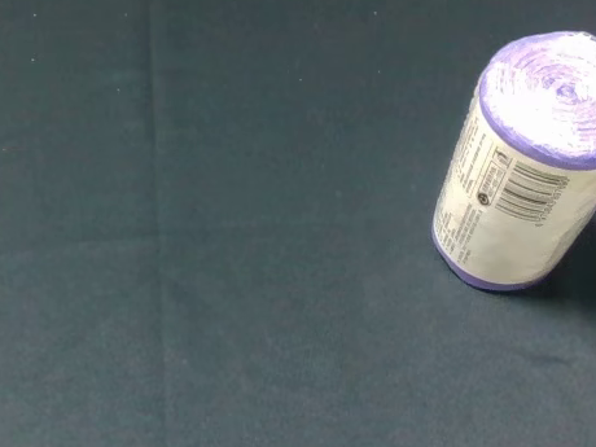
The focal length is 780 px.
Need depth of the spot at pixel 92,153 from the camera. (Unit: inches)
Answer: About 16.5 inches.
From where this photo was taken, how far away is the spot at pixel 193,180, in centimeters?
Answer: About 41.3 centimeters.
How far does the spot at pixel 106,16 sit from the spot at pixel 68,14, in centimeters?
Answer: About 2.3 centimeters.
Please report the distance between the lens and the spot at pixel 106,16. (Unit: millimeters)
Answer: About 472 millimeters.
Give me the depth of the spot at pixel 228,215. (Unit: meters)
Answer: About 0.403 meters.
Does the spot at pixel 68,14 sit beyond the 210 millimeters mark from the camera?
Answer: Yes.
